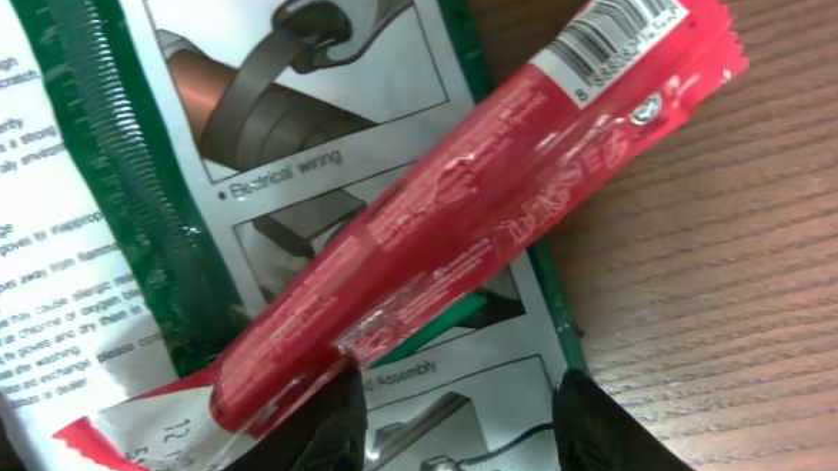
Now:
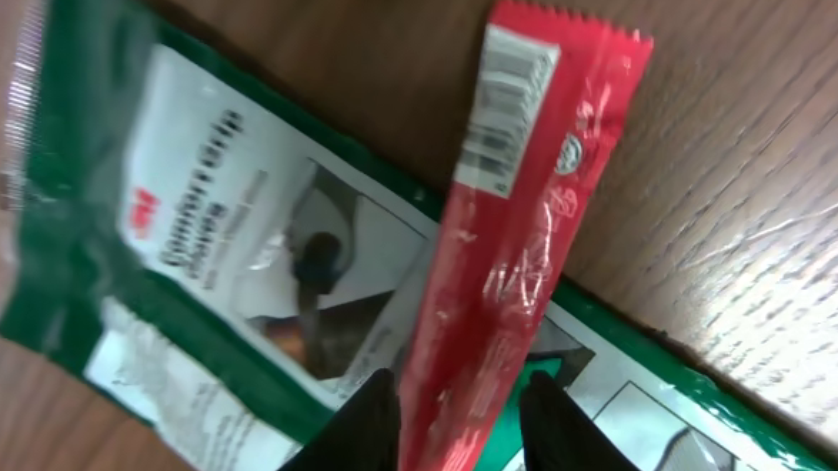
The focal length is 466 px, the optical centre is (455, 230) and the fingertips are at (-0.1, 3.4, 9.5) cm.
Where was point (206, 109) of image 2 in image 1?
out of view
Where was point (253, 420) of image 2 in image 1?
[56, 148]
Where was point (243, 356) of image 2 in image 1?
[111, 62]
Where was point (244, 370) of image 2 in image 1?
[98, 80]
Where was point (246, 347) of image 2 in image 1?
[125, 55]
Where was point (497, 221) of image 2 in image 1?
[558, 125]
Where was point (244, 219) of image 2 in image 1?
out of view
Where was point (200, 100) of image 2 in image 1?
out of view
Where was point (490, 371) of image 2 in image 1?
[448, 277]
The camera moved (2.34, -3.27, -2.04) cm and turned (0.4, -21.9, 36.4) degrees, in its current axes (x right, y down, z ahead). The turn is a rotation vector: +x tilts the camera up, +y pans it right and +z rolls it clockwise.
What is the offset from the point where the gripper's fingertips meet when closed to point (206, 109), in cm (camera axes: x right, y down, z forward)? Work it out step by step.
Same point in image 1: out of view, so can't triangulate
Estimated depth ~ 11.7 cm
Right of the camera = (x - centre x) * depth / focal length = (206 - 455) * 11.7 / 466 = -6.3 cm
Down from the camera = (y - centre y) * depth / focal length = (109 - 230) * 11.7 / 466 = -3.0 cm
From the fingertips = (right, down, depth) - fingertips = (-6.3, -3.0, 11.7) - (-0.1, 3.4, 9.5) = (-6.2, -6.4, 2.2) cm
Between the fingers? no
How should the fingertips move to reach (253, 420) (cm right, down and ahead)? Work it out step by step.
Same point in image 1: (56, 148)
Lens distortion: small
Without the rotation = (56, 148) rotated by (-0.4, 21.9, -36.4) degrees = (312, 321)
Shift in y = 321 - 420 = -99 px
Pixels from centre = 321 - 230 = 91 px
Depth = (focal length * move down - pixels from centre * move ahead) / shift = (466 * (-3.27) - 91 * (-2.04)) / (-99) = (-1523.82 - (-185.64)) / (-99) = -1338.18 / (-99) = 13.5 cm
Right of the camera = (x - centre x) * depth / focal length = (253 - 455) * 13.5 / 466 = -5.9 cm
Down from the camera = (y - centre y) * depth / focal length = (420 - 230) * 13.5 / 466 = 5.5 cm
From the fingertips = (right, down, depth) - fingertips = (-5.9, 5.5, 13.5) - (-0.1, 3.4, 9.5) = (-5.8, 2.1, 4.0) cm
Between the fingers? no
